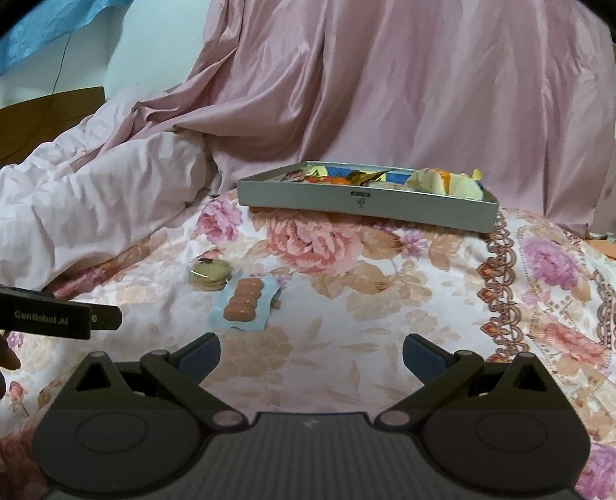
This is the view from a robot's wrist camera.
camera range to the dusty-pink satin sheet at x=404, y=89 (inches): 20.7
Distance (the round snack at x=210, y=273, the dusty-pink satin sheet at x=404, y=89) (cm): 56.1
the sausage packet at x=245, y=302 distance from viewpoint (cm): 30.1
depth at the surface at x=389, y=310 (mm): 283
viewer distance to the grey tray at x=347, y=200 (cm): 32.8
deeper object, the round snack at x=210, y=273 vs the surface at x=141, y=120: surface at x=141, y=120
